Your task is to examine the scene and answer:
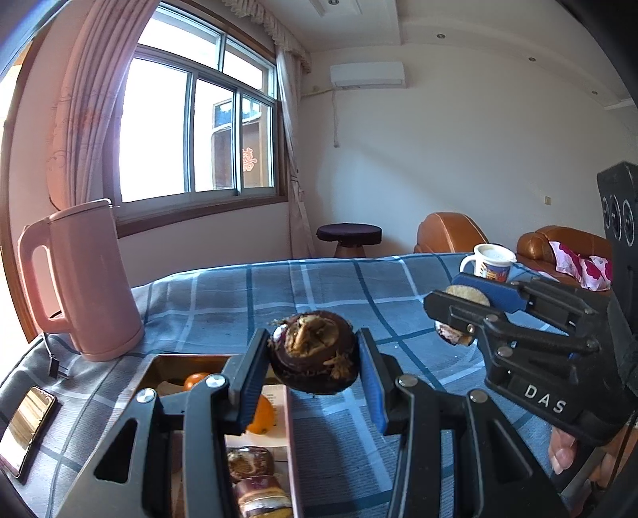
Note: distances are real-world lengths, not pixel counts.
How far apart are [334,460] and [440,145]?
104.69 inches

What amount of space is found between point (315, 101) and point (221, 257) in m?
2.024

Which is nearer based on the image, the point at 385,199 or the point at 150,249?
the point at 150,249

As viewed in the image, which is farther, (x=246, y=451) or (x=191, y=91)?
(x=191, y=91)

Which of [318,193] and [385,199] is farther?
[318,193]

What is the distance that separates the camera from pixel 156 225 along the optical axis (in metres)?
1.044

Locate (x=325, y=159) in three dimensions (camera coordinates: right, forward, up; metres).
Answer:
(0.154, 2.440, 1.231)

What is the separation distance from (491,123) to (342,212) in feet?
6.627

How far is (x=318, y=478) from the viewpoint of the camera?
0.464 feet

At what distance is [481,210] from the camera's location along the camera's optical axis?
6.679 feet

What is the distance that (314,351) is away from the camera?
0.326 ft

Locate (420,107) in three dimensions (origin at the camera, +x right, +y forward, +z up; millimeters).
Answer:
(1120, 1902, 1705)

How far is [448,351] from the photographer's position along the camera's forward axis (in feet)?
0.927

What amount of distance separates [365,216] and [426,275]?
84.58 inches

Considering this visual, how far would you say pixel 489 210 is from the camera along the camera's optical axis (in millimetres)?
2001

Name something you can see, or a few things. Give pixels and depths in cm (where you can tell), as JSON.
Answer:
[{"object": "smaller orange fruit", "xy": [195, 379]}, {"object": "phone", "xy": [26, 428]}, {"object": "pink kettle", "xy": [86, 279]}, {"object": "pink box", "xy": [290, 438], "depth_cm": 14.2}, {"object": "table", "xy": [247, 295], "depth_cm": 40.8}]

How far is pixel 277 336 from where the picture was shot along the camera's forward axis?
0.349 ft

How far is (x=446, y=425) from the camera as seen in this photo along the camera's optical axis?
0.060 m
